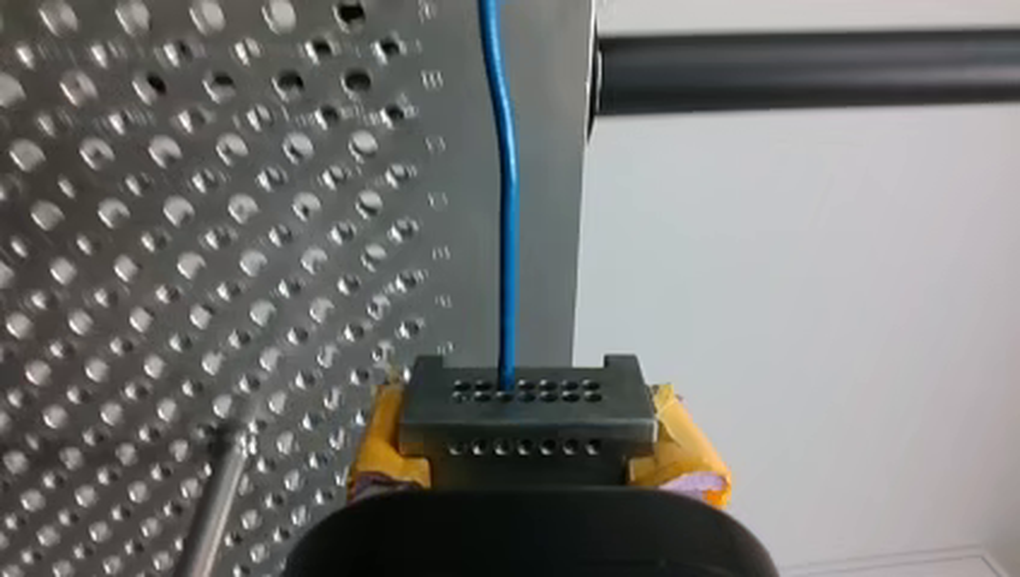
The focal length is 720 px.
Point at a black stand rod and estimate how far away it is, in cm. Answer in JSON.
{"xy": [953, 66], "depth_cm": 26.8}
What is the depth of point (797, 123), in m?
0.82
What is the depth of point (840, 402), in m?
1.17
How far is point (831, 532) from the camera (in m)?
1.34
